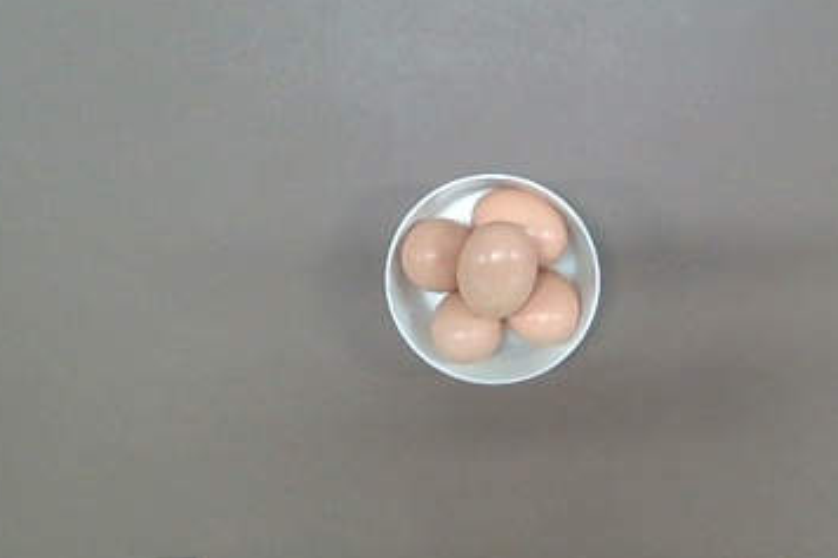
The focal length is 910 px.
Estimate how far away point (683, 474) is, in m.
0.576
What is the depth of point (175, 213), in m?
0.549
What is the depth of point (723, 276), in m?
0.554
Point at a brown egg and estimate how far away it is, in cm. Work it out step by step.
Position in the image: (507, 206)
Endpoints: (482, 196), (566, 244)
Size in the image = √((566 − 482)² + (244 − 196)²) = 97 px
Real size ≈ 5.4 cm
Depth = focal length × real size ÷ size in the image = 910 × 5.4 ÷ 97 = 50.7 cm
